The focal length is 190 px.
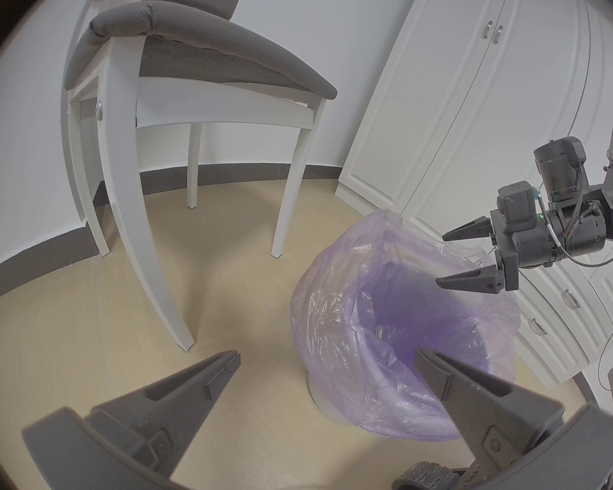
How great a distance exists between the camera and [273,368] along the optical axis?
31.6 cm

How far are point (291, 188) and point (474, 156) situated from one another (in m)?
0.687

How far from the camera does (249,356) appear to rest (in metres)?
0.322

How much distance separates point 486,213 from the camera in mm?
534

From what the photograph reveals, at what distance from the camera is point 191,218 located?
0.583 metres

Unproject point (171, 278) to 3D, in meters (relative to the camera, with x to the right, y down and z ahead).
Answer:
(-0.325, 0.073, 0.400)

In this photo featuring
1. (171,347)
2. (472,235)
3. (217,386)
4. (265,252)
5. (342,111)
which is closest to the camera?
(217,386)

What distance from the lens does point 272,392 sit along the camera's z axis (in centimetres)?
28.0

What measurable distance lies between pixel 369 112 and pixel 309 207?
557 mm

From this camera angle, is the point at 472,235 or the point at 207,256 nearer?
the point at 472,235

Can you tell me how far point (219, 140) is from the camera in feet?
2.273

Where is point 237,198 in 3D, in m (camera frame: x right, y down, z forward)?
(-0.282, -0.193, 0.759)

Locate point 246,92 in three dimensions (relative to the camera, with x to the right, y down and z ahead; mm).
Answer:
(-66, -161, 167)

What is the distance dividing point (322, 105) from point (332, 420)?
0.595 m

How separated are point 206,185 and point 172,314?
70.0 centimetres

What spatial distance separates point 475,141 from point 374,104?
485mm

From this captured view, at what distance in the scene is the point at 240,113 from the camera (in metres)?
0.181

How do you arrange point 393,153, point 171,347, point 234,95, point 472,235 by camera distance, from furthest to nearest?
point 393,153 > point 171,347 > point 472,235 > point 234,95

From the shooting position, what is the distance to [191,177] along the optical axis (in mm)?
556

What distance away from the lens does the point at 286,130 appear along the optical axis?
859mm

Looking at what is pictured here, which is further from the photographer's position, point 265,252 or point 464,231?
point 265,252

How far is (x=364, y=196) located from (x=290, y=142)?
46.6 centimetres

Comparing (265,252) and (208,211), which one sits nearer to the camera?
(265,252)
